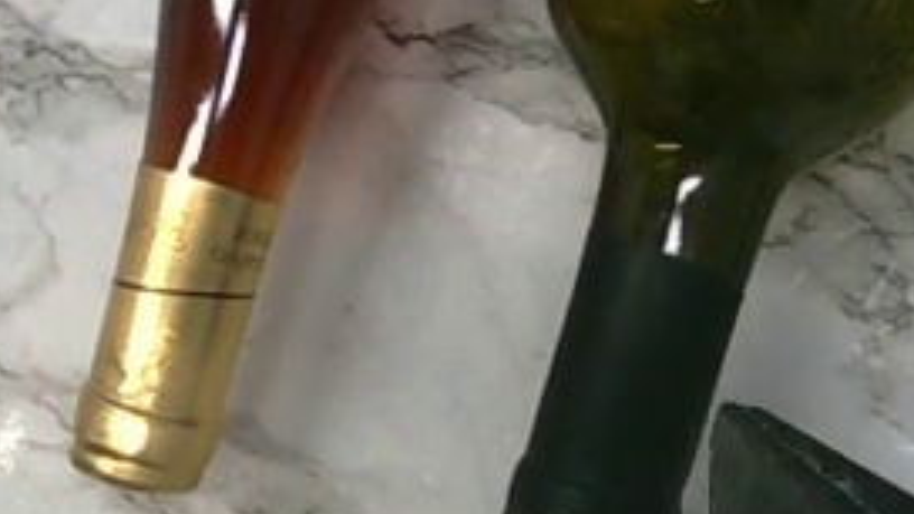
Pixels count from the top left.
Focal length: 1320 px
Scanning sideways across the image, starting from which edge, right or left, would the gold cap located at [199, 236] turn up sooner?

Left

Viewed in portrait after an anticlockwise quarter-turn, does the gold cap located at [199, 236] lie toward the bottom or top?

Bottom

